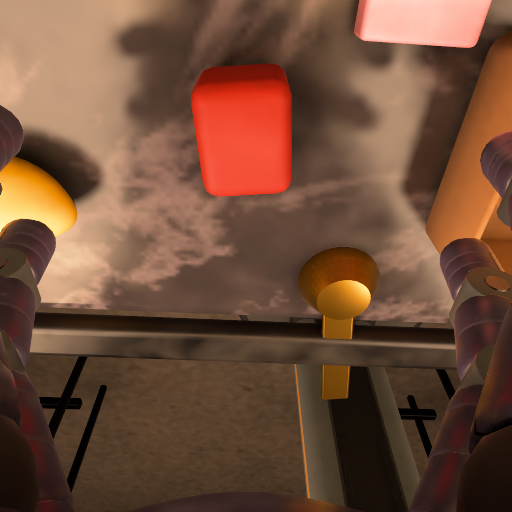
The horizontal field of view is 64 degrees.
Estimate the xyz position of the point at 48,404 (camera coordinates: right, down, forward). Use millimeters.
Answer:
(-792, 566, 1549)

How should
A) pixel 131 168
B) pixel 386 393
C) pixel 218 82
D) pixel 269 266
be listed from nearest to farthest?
pixel 218 82, pixel 131 168, pixel 269 266, pixel 386 393

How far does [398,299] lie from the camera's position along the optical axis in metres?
0.302

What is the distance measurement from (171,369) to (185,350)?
5.032 ft

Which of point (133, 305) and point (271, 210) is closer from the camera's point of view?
point (271, 210)

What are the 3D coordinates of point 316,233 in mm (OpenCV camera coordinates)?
(40, -15, 268)

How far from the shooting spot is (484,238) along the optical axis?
261mm

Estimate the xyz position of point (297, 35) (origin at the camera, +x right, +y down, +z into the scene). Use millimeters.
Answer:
(20, -108, 199)

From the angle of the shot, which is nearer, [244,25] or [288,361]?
[244,25]

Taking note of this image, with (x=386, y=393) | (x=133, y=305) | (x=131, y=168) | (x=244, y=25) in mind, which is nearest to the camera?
(x=244, y=25)

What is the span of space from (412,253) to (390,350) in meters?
0.088

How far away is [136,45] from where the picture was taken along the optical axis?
0.661 feet

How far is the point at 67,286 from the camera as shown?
293mm

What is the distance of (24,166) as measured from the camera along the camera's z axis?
0.215 m

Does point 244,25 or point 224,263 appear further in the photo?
point 224,263

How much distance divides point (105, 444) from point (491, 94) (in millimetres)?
2372

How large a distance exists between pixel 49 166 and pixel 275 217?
0.139 m

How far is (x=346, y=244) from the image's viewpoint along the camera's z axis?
27.3 cm

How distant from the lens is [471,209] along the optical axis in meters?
0.208

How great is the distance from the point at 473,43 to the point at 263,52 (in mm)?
98

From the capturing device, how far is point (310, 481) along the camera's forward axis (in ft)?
2.785

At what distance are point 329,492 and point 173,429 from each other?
1412 mm

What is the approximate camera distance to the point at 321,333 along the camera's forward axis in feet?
1.036
